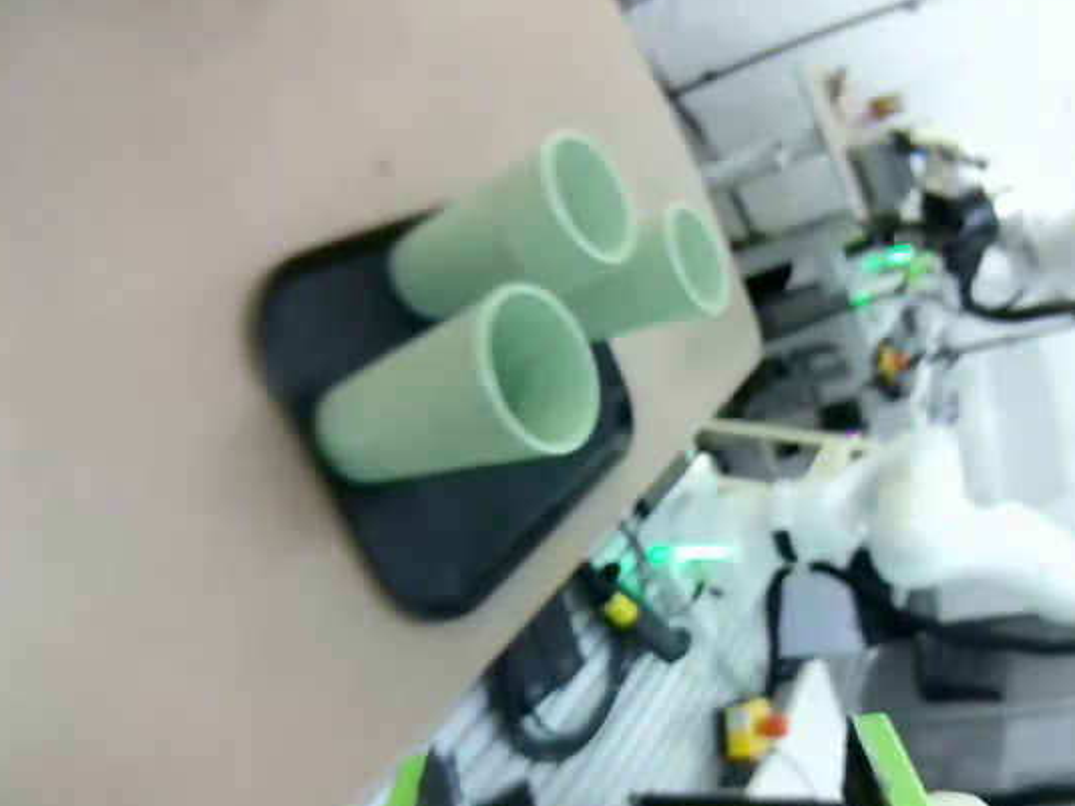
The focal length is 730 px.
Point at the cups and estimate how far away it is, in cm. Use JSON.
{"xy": [479, 386], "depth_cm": 33.4}
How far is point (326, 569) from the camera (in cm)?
42.6
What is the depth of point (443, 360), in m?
0.348
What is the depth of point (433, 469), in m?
0.403
